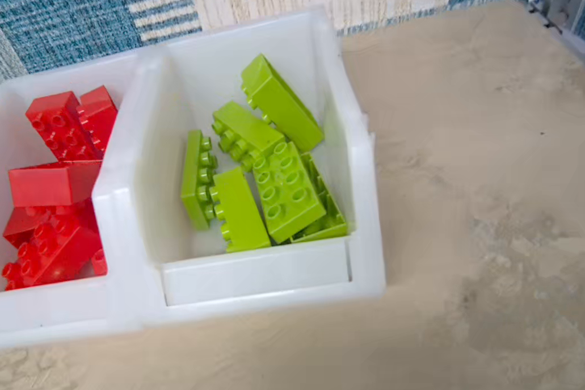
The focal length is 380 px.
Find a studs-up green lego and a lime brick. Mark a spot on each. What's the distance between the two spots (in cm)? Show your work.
Studs-up green lego: pixel (267, 89), depth ≈ 24.2 cm
Lime brick: pixel (199, 166), depth ≈ 25.2 cm
Gap in the image plane ≈ 6.2 cm
Depth gap = 25.2 − 24.2 = 1.0 cm
Distance = √(gap in the image plane² + depth gap²) = √(6.2² + 1.0²) = 6.3 cm
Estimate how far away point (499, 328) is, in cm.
18.4
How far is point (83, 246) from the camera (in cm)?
22.7
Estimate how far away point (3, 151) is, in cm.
25.9
